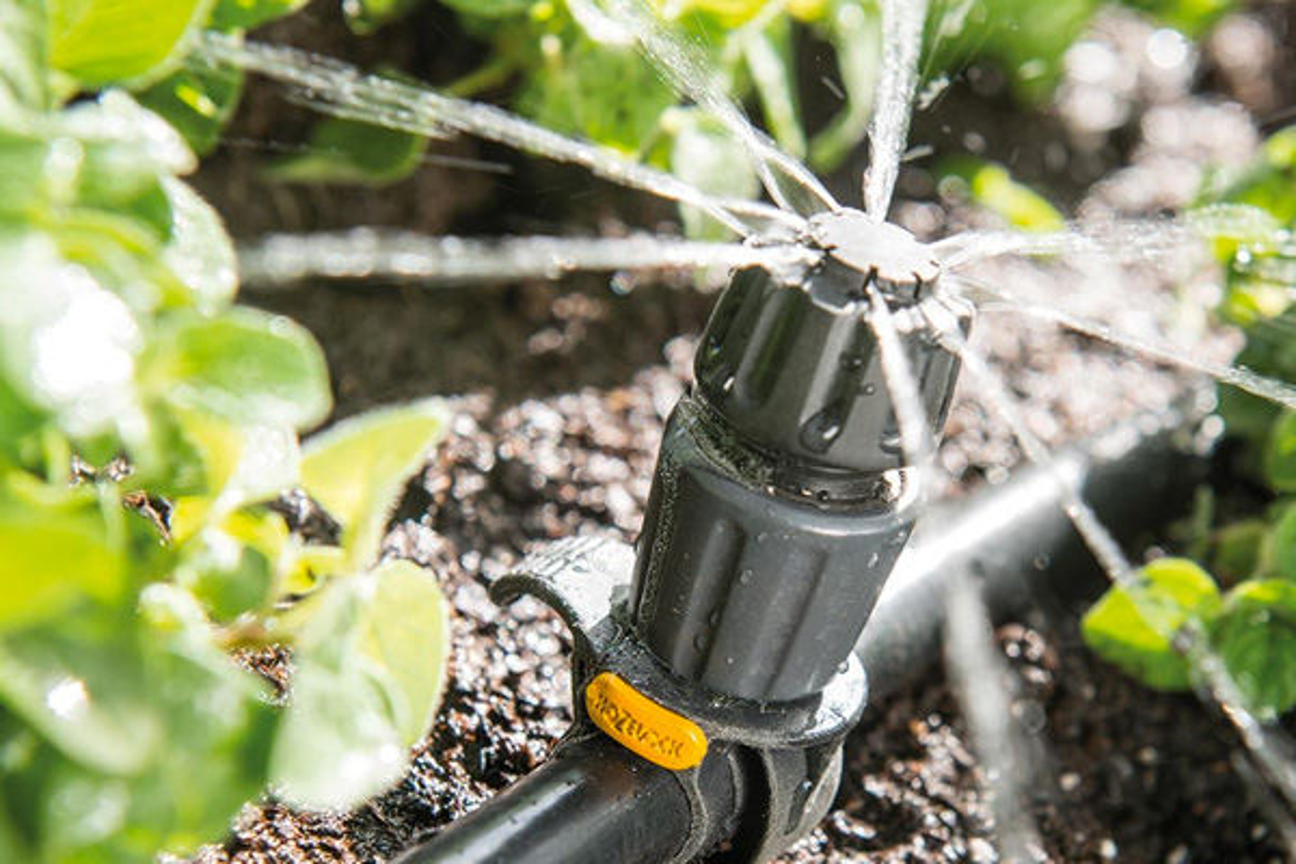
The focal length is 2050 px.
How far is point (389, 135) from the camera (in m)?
0.275
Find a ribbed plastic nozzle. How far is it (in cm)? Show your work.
Pixel: (789, 471)
Opposite edges: (720, 692), (871, 221)
Size in the image = √((871 − 720)² + (692 − 221)²) = 495 px
True size ≈ 4.5 cm
Depth = focal length × true size ÷ size in the image = 2050 × 4.5 ÷ 495 = 18.6 cm
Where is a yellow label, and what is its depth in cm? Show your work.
Pixel: (644, 724)
Opposite edges: (586, 687), (700, 761)
Size in the image = √((700 − 586)² + (761 − 687)²) = 136 px
True size ≈ 1.3 cm
Depth = focal length × true size ÷ size in the image = 2050 × 1.3 ÷ 136 = 19.6 cm
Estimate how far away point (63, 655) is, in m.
0.149
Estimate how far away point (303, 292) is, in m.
0.286
